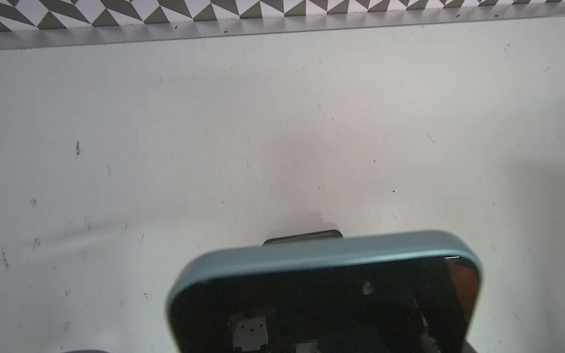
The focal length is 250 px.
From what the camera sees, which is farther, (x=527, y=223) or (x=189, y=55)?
(x=189, y=55)

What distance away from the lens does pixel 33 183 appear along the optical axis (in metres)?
0.254

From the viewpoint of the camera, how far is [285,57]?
0.275m

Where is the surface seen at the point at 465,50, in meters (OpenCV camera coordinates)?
(0.211, -0.137, 0.264)

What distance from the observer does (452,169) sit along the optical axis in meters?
0.227

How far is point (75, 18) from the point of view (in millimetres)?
306

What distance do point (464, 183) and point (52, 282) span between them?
36.4 cm

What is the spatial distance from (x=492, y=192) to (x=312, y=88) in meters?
0.204

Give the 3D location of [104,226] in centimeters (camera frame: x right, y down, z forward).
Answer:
(-14.6, 4.1, 23.9)

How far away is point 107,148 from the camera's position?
10.20 inches

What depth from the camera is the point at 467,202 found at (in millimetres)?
216

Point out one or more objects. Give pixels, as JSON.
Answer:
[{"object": "phone", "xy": [328, 293]}]

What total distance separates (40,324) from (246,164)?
188 mm

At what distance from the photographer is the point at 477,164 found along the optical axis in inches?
8.91

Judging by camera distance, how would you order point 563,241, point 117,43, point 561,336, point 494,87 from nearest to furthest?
1. point 561,336
2. point 563,241
3. point 494,87
4. point 117,43

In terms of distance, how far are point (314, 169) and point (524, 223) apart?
0.684ft

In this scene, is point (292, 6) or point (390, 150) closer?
point (390, 150)

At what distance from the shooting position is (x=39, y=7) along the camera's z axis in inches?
11.65
